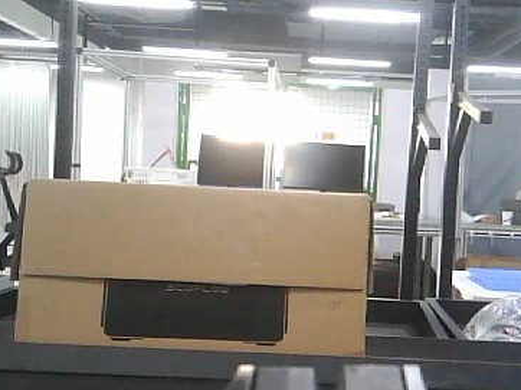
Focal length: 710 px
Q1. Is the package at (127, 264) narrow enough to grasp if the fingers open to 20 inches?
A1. yes

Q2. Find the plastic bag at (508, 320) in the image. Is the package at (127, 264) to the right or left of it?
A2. left

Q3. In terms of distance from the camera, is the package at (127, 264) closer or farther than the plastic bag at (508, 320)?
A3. closer

